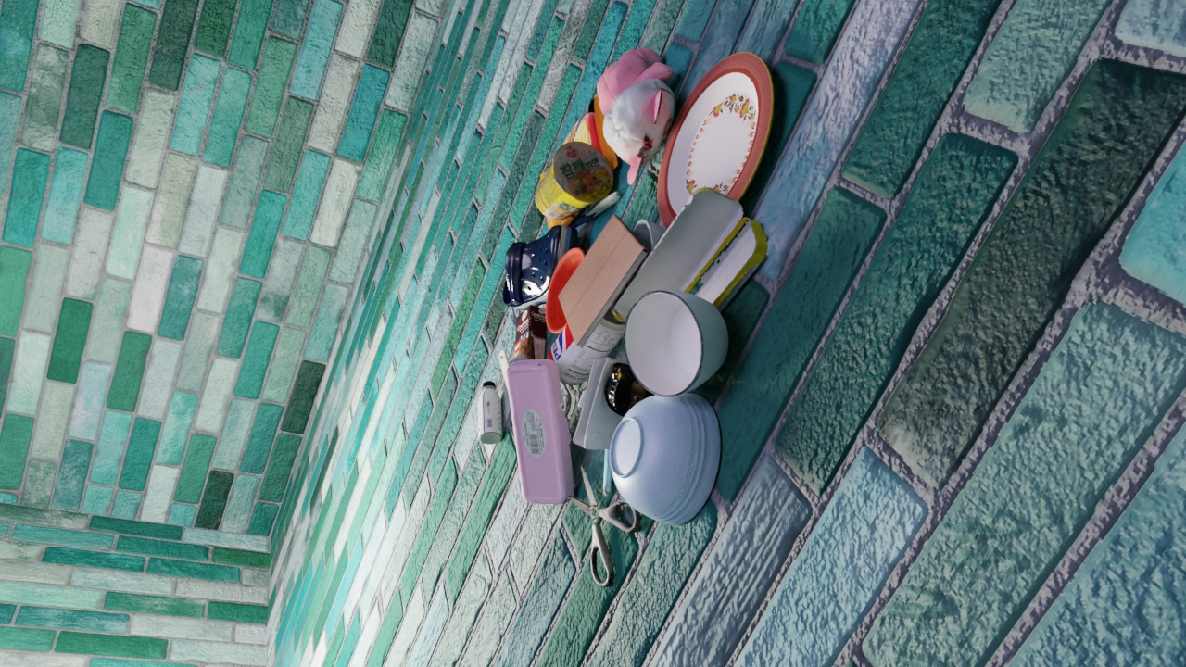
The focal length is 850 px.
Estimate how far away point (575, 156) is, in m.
1.37
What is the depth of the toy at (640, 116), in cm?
118.3
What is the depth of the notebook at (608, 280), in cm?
109.3
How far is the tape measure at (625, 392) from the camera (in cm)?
101.5
